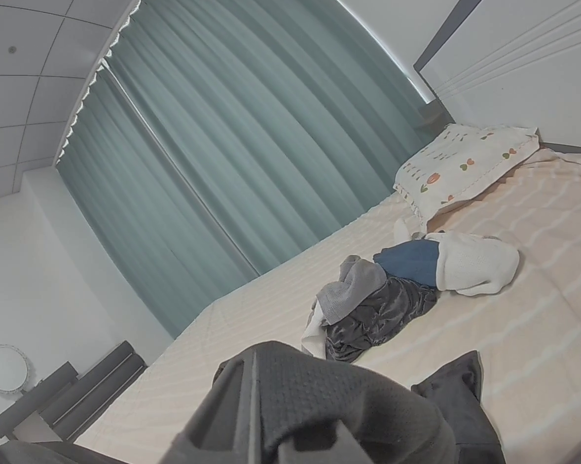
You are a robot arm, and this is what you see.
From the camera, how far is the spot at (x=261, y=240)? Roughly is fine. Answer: 2.0m.
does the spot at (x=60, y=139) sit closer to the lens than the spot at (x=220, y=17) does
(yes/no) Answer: No.
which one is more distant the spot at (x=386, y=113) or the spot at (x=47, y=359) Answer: The spot at (x=47, y=359).
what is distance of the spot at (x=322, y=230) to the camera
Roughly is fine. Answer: 1.8m.
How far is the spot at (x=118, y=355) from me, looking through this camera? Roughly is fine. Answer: 2.2m.
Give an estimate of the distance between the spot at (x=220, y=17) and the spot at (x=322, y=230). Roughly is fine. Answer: 1.7m.
